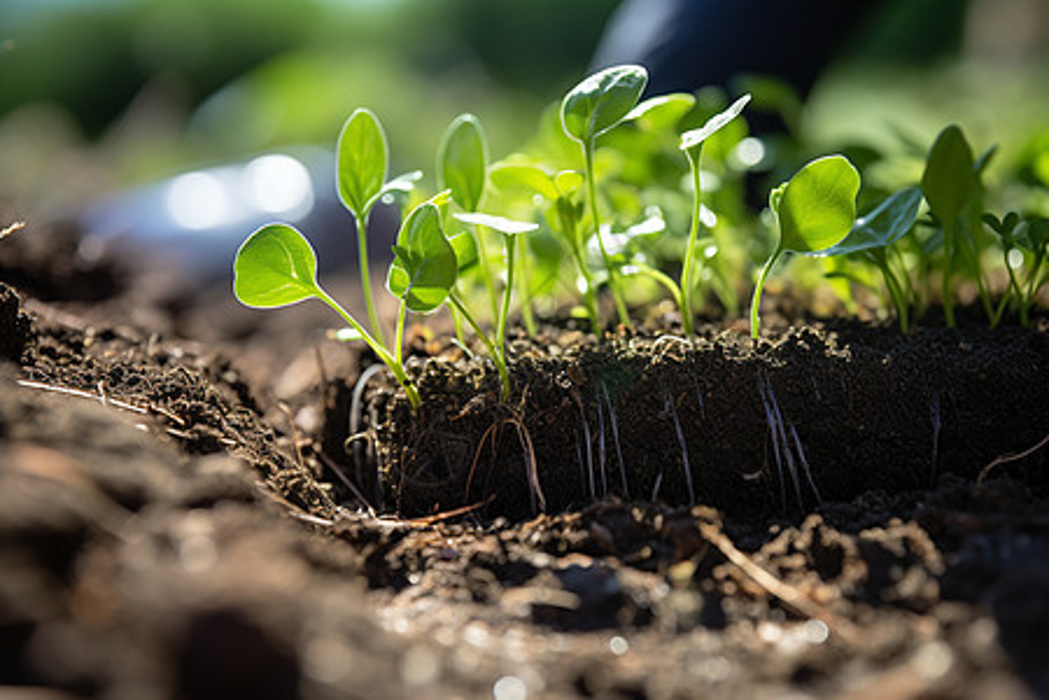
(1) How big is the slender stem at column 691, row 243 along its longest side?
Solution: 4.3 centimeters
(2) Report the longest visible dimension of the round green leaf at column 423, row 262.
Solution: 2.2 centimeters
(3) How broad is the round green leaf at column 423, row 262?
Solution: 1.3 centimeters
(4) Work out how long the young sprout at column 586, row 131 is.
Solution: 5.2 centimeters
(5) Tell me the distance from the viewpoint to the slender stem at column 691, row 243.
Solution: 25.9 centimeters
(6) Let me know the length of the exposed root at column 779, row 586.
Solution: 3.4 centimeters
